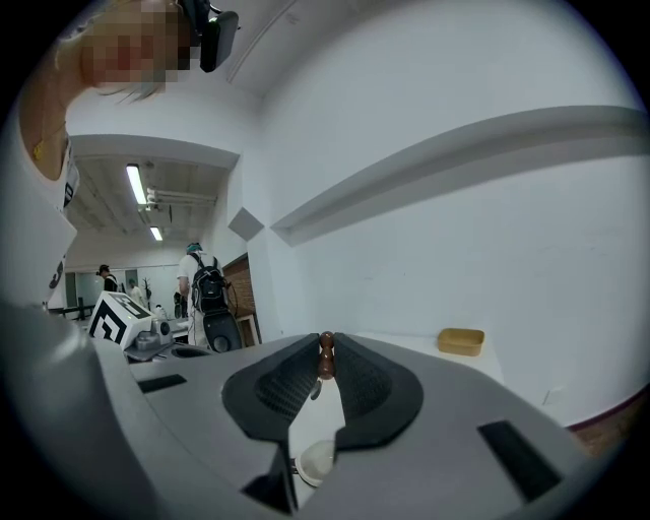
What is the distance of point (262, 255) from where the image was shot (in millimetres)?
1093

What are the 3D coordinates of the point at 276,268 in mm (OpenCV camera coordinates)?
(-356, 77, 1052)

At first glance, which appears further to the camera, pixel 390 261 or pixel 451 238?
pixel 390 261

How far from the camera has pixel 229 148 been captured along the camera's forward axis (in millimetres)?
991

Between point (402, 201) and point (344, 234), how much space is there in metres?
0.345

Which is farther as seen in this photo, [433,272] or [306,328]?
[306,328]

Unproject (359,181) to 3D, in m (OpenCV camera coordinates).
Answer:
(0.148, -0.355, 0.659)

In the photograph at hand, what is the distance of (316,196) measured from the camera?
746mm

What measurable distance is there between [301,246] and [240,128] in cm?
129.8

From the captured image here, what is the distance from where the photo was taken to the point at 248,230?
1162 millimetres

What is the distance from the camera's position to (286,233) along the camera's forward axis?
1.159m

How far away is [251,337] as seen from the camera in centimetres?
188.9

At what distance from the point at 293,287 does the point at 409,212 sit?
35.32 inches

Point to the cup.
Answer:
[315, 460]

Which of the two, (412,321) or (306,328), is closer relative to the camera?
(412,321)

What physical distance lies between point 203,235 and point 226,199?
2.731 metres

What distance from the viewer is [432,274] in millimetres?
560

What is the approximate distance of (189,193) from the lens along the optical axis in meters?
2.328
